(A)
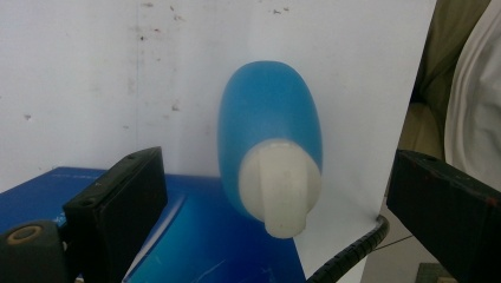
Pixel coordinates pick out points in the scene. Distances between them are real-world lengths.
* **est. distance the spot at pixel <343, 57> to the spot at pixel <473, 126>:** 0.248 meters
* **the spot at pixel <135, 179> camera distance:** 0.076 meters
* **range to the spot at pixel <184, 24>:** 0.257 meters
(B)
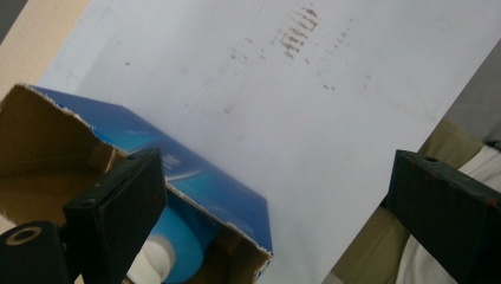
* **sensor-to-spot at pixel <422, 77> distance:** 0.359 meters
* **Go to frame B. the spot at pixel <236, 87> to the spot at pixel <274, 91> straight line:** 0.054 meters
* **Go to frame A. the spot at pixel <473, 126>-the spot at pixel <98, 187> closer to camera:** the spot at pixel <98, 187>
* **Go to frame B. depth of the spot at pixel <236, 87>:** 0.365 meters
